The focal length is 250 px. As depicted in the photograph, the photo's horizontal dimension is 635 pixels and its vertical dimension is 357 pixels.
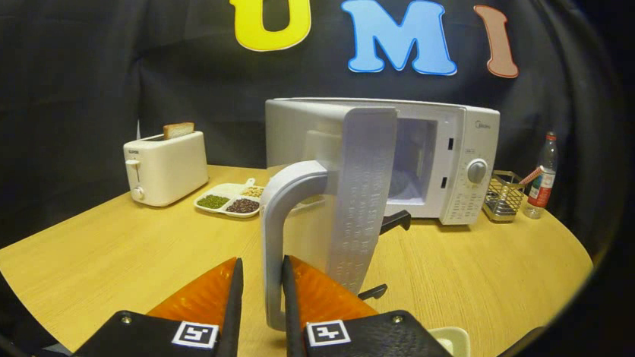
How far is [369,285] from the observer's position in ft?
0.959

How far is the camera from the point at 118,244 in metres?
0.313

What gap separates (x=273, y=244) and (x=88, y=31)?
3.211 ft

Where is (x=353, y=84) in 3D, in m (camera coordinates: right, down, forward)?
(0.120, -0.319, 0.699)

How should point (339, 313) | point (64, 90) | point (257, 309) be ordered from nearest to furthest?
point (339, 313), point (257, 309), point (64, 90)

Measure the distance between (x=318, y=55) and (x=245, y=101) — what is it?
292 mm

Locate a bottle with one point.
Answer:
(543,179)

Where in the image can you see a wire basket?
(503, 195)

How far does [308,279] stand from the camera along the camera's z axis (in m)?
0.121

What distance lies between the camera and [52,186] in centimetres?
43.7

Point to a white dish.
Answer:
(453, 339)

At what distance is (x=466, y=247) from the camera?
1.167 feet

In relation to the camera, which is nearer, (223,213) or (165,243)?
(165,243)

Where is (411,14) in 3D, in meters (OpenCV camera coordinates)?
(0.333, -0.560, 0.572)

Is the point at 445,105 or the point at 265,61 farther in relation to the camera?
the point at 265,61

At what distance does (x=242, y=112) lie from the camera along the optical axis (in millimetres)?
757

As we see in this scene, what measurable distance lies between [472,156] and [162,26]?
109.2 cm

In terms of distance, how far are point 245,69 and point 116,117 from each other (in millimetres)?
525

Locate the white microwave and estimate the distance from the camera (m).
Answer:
(460, 140), 0.357 m

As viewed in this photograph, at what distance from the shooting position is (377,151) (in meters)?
0.122

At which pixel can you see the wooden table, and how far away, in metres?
[113, 258], 0.274 metres

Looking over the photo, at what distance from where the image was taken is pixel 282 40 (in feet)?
2.216

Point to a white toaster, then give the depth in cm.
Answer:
(165, 168), 44.5 cm
